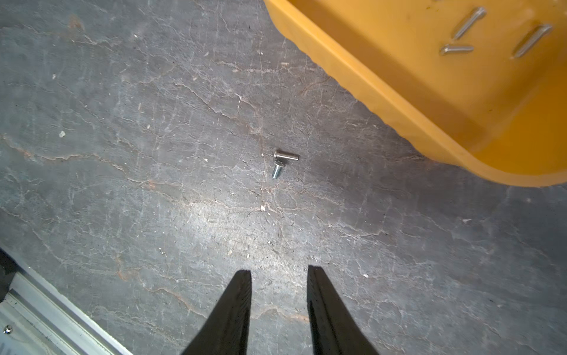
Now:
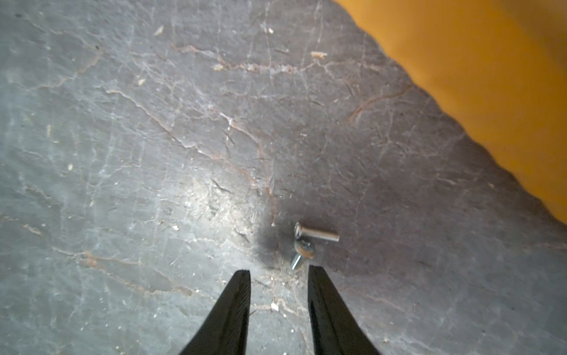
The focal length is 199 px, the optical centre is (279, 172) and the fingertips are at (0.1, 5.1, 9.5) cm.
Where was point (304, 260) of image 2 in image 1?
[279, 173]
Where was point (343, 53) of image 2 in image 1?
[296, 63]
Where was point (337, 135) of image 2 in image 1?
[295, 103]
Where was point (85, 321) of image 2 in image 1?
[141, 230]
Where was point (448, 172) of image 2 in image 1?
[352, 120]
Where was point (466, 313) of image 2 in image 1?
[373, 203]
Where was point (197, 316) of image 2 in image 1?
[215, 219]
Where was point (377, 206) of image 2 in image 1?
[318, 140]
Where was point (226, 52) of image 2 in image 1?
[239, 63]
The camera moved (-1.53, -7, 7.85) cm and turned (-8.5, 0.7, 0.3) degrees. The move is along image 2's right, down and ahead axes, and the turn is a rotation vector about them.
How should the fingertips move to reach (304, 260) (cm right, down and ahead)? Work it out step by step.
Match in image 1: (279, 173)
Lens distortion: small
With the camera's turn undone = (279, 173) rotated by (8.5, -0.7, -0.3) degrees = (276, 143)
Parallax in y = 143 − 260 = -117 px
Pixels from centre = 143 − 172 = -29 px
Depth = (focal length × move down − pixels from centre × move ahead) ÷ parallax = (199 × (-7) − (-29) × 7.85) ÷ (-117) = (-1393 − (-227.65)) ÷ (-117) = -1165.35 ÷ (-117) = 10.0 cm
Right of the camera ≈ 1.3 cm
Down from the camera ≈ 4.1 cm
From the fingertips = (right, down, depth) − fingertips = (1.3, 4.1, 10.0) − (0.1, 5.1, 9.5) = (1.2, -1.0, 0.5) cm
Is that point where the fingertips would close? maybe
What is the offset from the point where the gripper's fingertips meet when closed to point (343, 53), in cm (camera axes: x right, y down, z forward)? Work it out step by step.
Match in image 1: (296, 63)
Lens distortion: small
With the camera's turn undone = (296, 63) rotated by (8.5, -0.7, -0.3) degrees = (294, 21)
Parallax in x = 294 − 343 = -49 px
Pixels from centre = 294 − 279 = 15 px
Depth = (focal length × move right − pixels from centre × move ahead) ÷ parallax = (199 × (-1.53) − 15 × 7.85) ÷ (-49) = (-304.47 − 117.75) ÷ (-49) = -422.22 ÷ (-49) = 8.6 cm
Right of the camera ≈ 2.8 cm
Down from the camera ≈ -4.8 cm
From the fingertips = (right, down, depth) − fingertips = (2.8, -4.8, 8.6) − (0.1, 5.1, 9.5) = (2.7, -9.9, -0.9) cm
Is that point where the fingertips would close? no
